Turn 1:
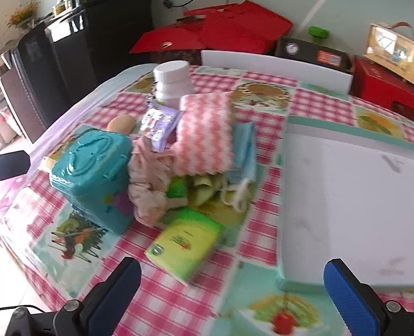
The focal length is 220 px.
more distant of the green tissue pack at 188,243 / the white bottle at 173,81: the white bottle
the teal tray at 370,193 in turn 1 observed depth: 21.8 cm
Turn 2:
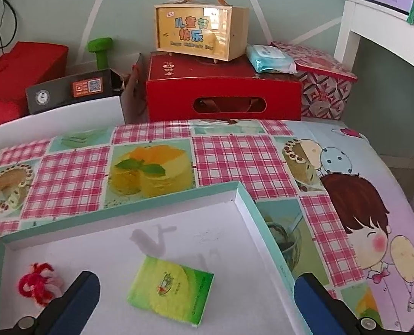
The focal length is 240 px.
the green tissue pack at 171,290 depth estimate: 16.7 cm
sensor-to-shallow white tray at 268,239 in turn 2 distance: 20.8 cm
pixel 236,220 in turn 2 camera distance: 24.8 cm
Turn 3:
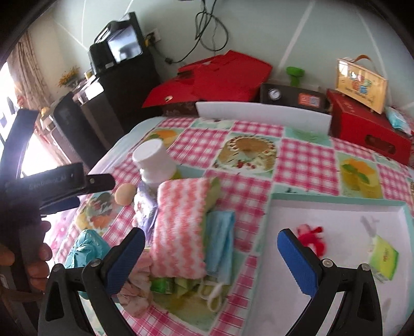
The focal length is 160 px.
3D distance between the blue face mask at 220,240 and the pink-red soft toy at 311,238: 11.0 cm
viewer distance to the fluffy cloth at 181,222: 16.1 cm
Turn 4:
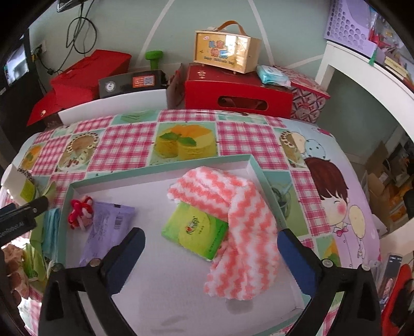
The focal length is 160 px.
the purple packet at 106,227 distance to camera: 16.5 cm
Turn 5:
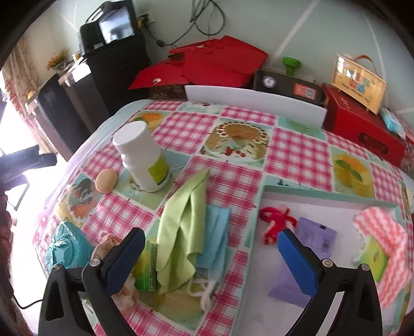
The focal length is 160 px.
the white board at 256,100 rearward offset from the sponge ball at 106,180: 10.8 cm
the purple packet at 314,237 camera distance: 15.3 cm
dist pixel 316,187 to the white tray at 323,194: 4.0 cm
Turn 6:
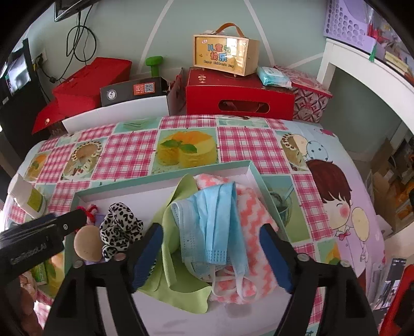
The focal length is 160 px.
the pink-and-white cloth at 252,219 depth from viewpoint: 15.5 cm
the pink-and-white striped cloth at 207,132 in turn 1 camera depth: 23.3 cm
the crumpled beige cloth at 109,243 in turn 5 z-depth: 13.4 cm
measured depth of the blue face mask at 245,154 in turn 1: 24.9 cm
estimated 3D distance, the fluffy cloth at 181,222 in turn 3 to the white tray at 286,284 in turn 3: 14.5 cm
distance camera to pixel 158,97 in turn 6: 34.9 cm
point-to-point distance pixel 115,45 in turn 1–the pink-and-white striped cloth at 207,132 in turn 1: 71.9 cm
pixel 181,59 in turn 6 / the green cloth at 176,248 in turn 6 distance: 67.0 cm
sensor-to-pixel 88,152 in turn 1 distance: 19.1 cm
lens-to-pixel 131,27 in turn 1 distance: 70.3 cm
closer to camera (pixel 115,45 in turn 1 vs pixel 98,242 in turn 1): pixel 98,242 in turn 1
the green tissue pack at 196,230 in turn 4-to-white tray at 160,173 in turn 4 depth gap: 5.2 cm
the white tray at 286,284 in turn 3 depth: 14.3 cm
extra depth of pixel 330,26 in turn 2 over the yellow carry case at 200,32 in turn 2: 11.4 cm
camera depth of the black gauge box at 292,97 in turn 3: 32.6 cm
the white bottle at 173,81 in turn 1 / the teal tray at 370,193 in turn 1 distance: 29.8 cm
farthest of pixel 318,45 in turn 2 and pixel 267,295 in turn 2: pixel 318,45 in turn 2
